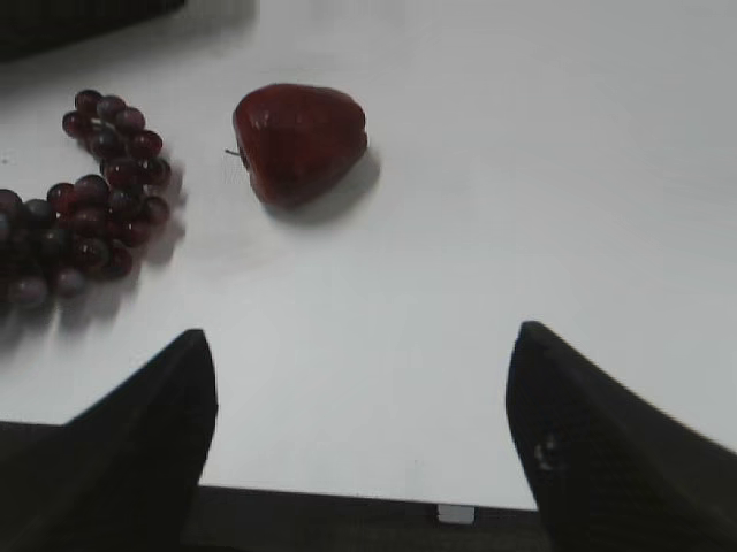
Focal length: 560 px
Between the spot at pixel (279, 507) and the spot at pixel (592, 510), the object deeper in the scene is the spot at pixel (279, 507).
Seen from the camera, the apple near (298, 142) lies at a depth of 31.3 cm.
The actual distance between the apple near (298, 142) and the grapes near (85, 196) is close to 12.1 cm.
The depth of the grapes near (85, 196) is 31.4 cm.
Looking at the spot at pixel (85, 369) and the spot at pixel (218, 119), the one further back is the spot at pixel (218, 119).
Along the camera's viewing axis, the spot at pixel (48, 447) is 7.8 cm out.
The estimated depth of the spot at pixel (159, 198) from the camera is 34.5 cm.
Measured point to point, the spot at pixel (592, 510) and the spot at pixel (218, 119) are 36.7 cm apart.
